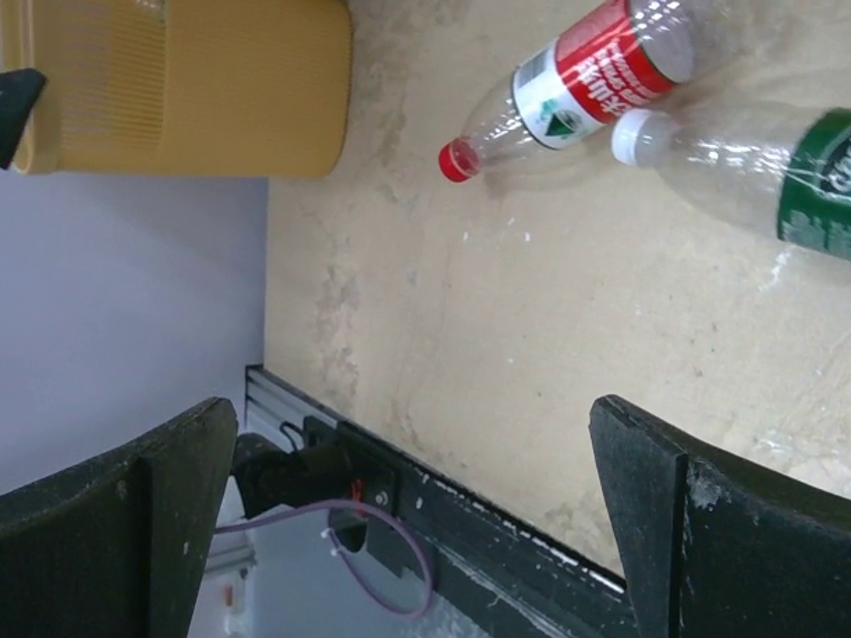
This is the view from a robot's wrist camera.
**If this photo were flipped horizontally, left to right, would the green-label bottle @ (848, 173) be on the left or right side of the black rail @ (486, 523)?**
left

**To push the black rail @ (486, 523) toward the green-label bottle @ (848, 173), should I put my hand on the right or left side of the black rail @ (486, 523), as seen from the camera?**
left

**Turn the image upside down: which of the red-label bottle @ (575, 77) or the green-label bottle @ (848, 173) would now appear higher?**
the green-label bottle

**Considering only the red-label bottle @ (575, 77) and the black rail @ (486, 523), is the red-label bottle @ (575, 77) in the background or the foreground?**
the foreground

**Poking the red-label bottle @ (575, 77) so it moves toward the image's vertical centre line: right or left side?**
right

